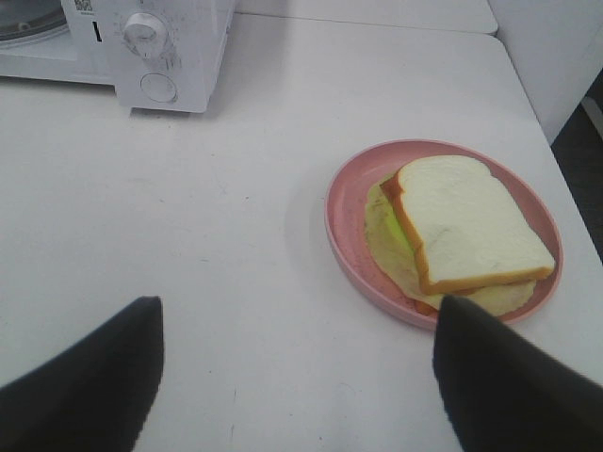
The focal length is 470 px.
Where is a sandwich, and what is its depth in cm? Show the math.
Pixel: (447, 231)
Edge pixels: (401, 167), (501, 315)
Span in pixels = √((501 − 401)² + (315 − 167)²) = 179 px
Actual span ≈ 14.9 cm
Distance from the camera = focal length × actual span ÷ span in pixels = 470 × 14.9 ÷ 179 = 39.1 cm
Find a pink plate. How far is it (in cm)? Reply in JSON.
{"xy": [380, 160], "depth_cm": 47.9}
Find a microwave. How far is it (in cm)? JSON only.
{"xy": [155, 49], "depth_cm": 43.5}
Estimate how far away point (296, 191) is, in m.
0.472
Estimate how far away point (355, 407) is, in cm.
34.3
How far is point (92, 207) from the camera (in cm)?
44.3
